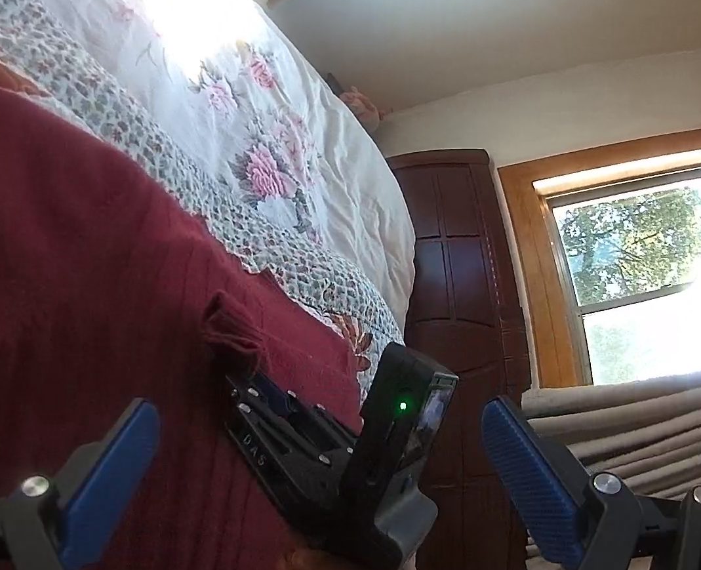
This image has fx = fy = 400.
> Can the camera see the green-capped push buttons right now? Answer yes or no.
No.
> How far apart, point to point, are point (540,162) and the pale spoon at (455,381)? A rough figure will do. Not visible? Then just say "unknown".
unknown
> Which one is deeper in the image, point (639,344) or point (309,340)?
That would be point (639,344).
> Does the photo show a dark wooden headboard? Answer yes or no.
Yes.
